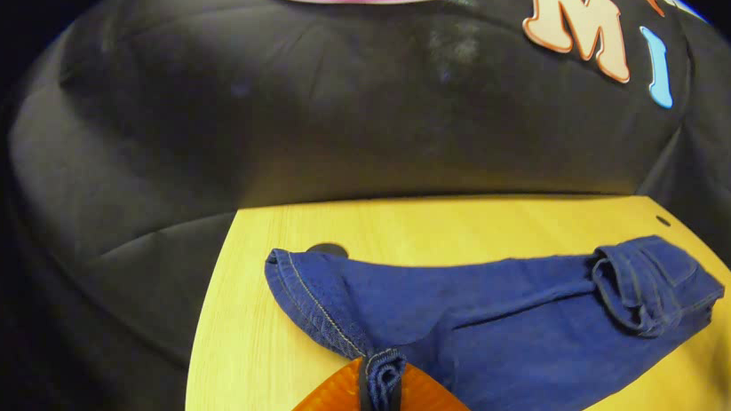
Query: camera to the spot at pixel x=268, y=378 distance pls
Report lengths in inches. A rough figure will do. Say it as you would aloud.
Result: seven inches
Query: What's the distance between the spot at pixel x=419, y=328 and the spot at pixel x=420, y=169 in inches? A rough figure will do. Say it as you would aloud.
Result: eleven inches
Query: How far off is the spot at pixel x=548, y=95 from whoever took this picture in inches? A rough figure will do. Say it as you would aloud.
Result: thirteen inches
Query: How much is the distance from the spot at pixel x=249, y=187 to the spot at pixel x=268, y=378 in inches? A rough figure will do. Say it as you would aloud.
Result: twelve inches
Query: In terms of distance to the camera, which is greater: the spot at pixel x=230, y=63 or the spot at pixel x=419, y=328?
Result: the spot at pixel x=230, y=63
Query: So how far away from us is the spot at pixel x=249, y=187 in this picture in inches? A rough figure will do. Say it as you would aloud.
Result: sixteen inches
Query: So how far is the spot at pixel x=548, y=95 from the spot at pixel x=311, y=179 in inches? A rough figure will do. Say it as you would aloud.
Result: fifteen inches
